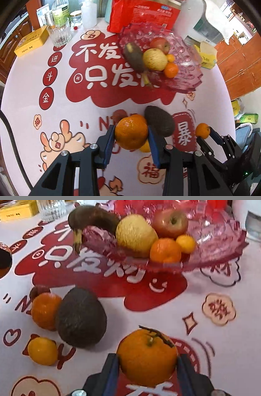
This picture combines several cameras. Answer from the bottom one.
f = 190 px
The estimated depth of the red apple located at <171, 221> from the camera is three hundred six millimetres.
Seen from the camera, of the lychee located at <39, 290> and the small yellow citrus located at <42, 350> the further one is the lychee.
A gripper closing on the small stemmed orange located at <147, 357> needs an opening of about thirty-six millimetres.
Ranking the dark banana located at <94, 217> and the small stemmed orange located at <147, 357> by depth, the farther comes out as the dark banana.
